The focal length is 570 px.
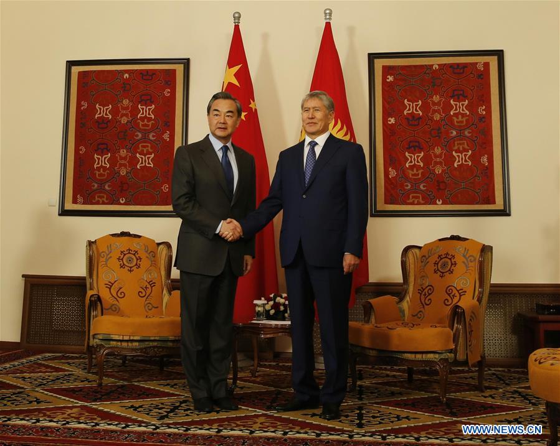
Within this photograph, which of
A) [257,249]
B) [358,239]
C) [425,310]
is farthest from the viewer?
[257,249]

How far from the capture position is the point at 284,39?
17.2 feet

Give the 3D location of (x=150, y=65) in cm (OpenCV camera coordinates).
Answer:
(-121, -148, 533)

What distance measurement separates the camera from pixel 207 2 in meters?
5.35

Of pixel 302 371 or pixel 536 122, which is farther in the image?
pixel 536 122

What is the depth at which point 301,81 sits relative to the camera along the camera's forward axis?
520 centimetres

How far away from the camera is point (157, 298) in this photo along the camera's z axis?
4.43 m

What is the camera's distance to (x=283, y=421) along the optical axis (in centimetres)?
280

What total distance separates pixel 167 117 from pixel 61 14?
1514 mm

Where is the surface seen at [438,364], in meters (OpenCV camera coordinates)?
(0.92, 0.82, 3.32)

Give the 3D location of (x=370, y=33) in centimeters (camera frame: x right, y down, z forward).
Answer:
(83, -173, 519)

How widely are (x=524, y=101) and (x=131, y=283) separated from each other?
3667 mm

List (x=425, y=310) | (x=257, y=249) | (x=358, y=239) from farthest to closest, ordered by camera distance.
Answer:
(x=257, y=249) > (x=425, y=310) > (x=358, y=239)

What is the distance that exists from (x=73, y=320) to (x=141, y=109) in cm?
204

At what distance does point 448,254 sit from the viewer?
4.05 m

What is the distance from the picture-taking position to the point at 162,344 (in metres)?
3.80

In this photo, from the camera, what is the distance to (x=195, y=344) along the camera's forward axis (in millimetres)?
2992

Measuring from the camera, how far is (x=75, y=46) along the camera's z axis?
5469 millimetres

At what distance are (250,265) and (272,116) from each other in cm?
235

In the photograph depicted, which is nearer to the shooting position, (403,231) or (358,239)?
(358,239)

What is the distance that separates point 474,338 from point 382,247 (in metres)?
1.51

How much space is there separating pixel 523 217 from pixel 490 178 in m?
0.43
